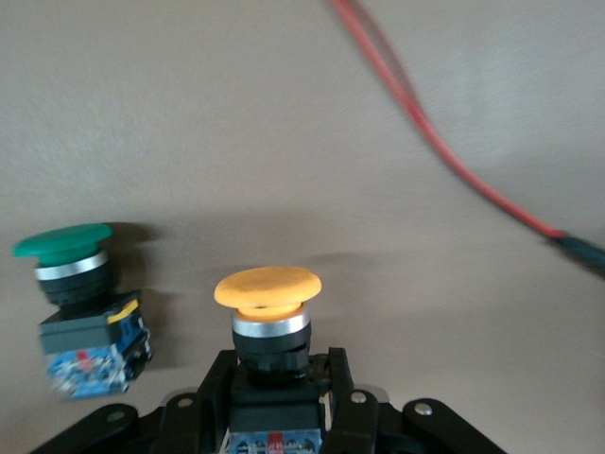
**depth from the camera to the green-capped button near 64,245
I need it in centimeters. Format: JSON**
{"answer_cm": 15.7}

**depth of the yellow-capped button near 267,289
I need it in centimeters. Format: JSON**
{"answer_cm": 12.7}

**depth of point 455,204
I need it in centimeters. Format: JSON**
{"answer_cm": 17.8}

